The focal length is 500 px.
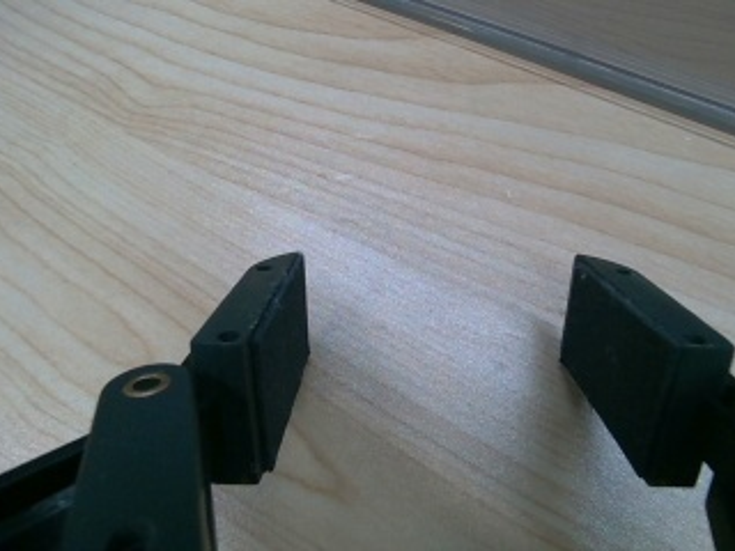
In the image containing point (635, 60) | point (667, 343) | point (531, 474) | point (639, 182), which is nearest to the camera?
point (667, 343)

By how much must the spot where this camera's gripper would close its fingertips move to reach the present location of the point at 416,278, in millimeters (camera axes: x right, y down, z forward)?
(-4, -6, 5)

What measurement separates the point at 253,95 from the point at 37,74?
0.225 ft

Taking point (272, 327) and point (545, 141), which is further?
point (545, 141)

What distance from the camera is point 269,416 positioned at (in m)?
0.071

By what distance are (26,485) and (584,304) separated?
84mm

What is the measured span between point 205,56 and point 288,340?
117 millimetres

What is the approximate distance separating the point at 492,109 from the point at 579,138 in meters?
0.026

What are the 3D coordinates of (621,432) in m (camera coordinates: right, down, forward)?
(0.039, 0.024, 0.074)

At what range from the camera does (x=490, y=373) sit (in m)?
0.105

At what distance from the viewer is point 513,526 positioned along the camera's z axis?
3.56 inches

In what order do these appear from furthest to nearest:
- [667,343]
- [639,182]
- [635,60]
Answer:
[635,60], [639,182], [667,343]

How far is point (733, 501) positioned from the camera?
59 mm

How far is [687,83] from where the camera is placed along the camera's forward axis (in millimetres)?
143

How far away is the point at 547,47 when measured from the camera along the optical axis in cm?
15.4

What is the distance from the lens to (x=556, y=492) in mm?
93

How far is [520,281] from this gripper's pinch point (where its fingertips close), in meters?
0.021

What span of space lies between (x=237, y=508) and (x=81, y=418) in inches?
1.52

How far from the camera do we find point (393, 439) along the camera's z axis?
99 mm

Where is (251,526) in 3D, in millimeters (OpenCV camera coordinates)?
(-21, 46, 93)

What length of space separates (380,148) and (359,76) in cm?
3.0

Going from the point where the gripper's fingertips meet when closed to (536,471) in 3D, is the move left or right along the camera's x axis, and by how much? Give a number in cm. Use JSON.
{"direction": "right", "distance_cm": 1.7}

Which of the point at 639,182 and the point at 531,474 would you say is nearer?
the point at 531,474

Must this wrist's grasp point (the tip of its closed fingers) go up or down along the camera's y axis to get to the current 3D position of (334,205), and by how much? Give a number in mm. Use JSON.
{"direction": "up", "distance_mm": 24}

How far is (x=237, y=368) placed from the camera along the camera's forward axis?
0.066 m

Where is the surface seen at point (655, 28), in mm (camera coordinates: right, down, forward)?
(93, -80, 155)
